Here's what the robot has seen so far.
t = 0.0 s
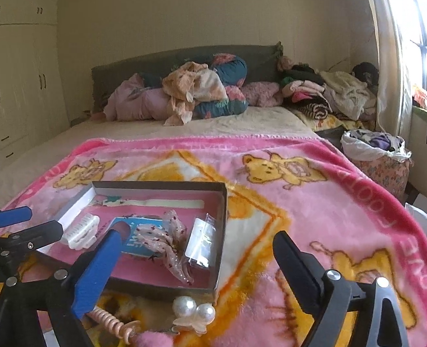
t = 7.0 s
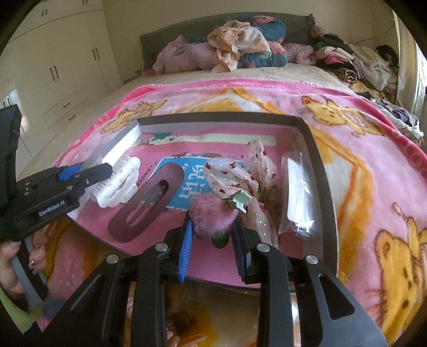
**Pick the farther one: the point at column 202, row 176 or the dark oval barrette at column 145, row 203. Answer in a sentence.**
Comparing the point at column 202, row 176 with the dark oval barrette at column 145, row 203, the object at greater depth is the point at column 202, row 176.

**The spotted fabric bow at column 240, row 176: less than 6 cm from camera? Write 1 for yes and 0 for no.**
0

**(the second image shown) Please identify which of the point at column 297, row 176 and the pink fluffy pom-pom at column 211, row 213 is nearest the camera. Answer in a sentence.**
Between the point at column 297, row 176 and the pink fluffy pom-pom at column 211, row 213, the one closer to the camera is the pink fluffy pom-pom at column 211, row 213.

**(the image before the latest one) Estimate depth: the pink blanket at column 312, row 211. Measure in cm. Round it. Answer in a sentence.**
Looking through the camera, the pink blanket at column 312, row 211 is about 33 cm away.

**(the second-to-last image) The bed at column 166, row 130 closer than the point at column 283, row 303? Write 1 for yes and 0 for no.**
0

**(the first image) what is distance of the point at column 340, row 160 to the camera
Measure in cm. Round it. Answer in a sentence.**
The image puts the point at column 340, row 160 at a depth of 50 cm.

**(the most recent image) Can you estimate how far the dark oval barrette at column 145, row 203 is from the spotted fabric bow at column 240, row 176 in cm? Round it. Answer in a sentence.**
The spotted fabric bow at column 240, row 176 and the dark oval barrette at column 145, row 203 sit about 10 cm from each other.

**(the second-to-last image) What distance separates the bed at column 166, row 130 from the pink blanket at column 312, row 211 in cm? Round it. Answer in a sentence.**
From the bed at column 166, row 130 to the pink blanket at column 312, row 211 it is 82 cm.

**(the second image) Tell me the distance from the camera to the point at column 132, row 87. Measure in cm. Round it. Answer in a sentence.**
The depth of the point at column 132, row 87 is 103 cm.

